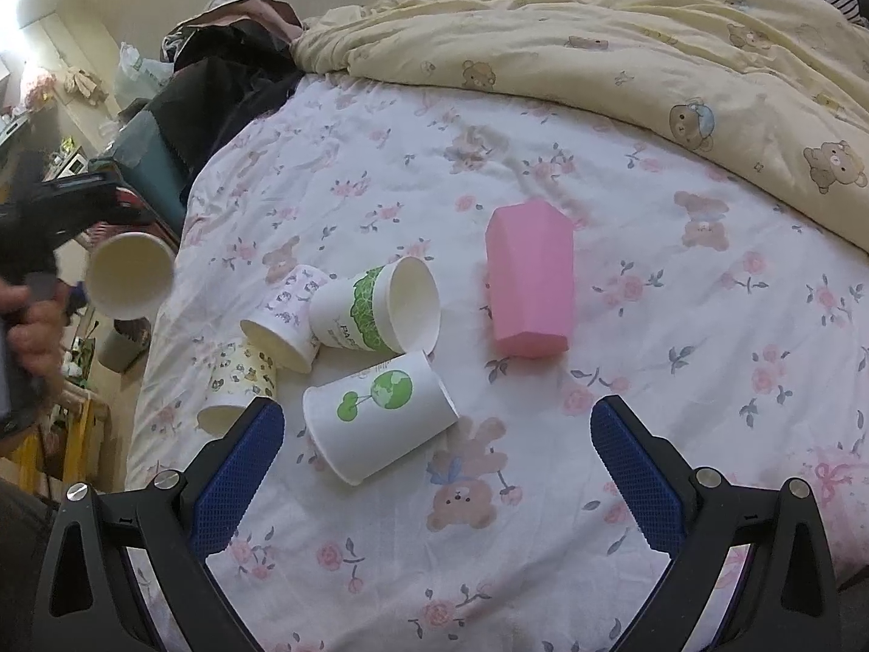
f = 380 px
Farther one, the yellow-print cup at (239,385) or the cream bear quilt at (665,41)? the cream bear quilt
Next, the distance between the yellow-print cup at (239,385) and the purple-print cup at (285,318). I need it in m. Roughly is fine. 0.06 meters
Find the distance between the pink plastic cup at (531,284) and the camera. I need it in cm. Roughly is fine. 23 centimeters
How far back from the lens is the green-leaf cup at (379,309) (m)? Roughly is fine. 0.23 meters
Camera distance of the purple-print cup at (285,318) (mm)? 262 millimeters
